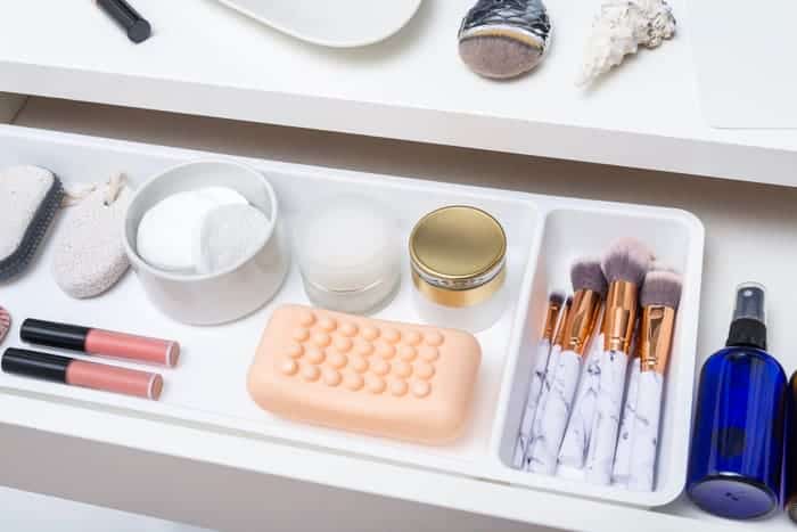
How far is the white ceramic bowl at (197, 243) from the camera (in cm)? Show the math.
Edge pixels: (125, 246), (287, 246)
Physical size ≈ 10.6 cm
Size in the image = 287 − 125 = 162 px
Focal length ≈ 920 px
Distance = focal length × physical size ÷ size in the image = 920 × 10.6 ÷ 162 = 60.2 cm
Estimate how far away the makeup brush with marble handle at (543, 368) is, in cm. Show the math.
Edge pixels: (561, 292), (521, 469)
Physical size ≈ 11.4 cm
Size in the image = √((561 − 521)² + (469 − 292)²) = 181 px
Distance = focal length × physical size ÷ size in the image = 920 × 11.4 ÷ 181 = 57.9 cm
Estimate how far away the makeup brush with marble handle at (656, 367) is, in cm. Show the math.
Edge pixels: (664, 269), (632, 489)
Physical size ≈ 13.3 cm
Size in the image = √((664 − 632)² + (489 − 269)²) = 222 px
Distance = focal length × physical size ÷ size in the image = 920 × 13.3 ÷ 222 = 55.1 cm
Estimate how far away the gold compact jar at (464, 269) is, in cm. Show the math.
Edge pixels: (459, 204), (460, 329)
Physical size ≈ 7.7 cm
Size in the image = √((460 − 459)² + (329 − 204)²) = 125 px
Distance = focal length × physical size ÷ size in the image = 920 × 7.7 ÷ 125 = 56.7 cm
